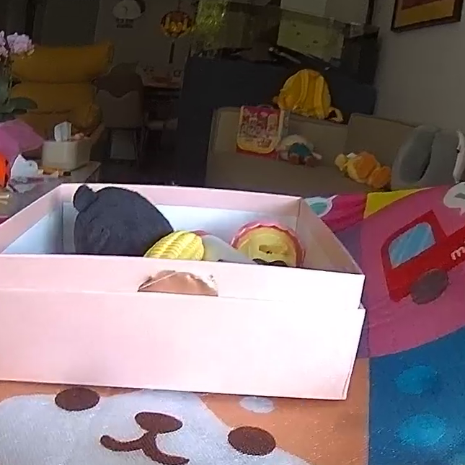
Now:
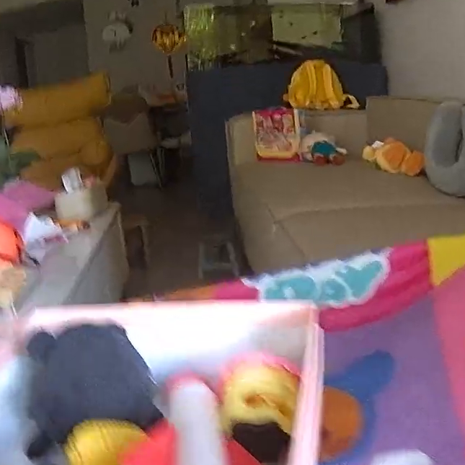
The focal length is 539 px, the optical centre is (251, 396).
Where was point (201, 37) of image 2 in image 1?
[208, 30]
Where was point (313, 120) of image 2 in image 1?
[297, 124]
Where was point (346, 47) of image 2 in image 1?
[343, 65]
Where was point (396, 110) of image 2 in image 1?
[375, 128]
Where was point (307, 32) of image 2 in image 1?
[310, 43]
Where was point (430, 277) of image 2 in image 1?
[362, 214]
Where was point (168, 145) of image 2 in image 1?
[153, 126]
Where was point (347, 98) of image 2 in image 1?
[333, 111]
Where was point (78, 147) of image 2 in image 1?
[70, 107]
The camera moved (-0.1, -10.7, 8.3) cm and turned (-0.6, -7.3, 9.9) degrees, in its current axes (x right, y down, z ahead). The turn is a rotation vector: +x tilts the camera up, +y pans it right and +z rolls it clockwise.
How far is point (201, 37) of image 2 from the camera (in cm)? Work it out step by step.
In image 1: (208, 30)
Lens distortion: too large to triangulate
Estimated depth: about 235.4 cm
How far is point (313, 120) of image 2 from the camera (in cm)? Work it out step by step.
In image 1: (297, 124)
Lens distortion: too large to triangulate
Estimated depth: about 207.8 cm
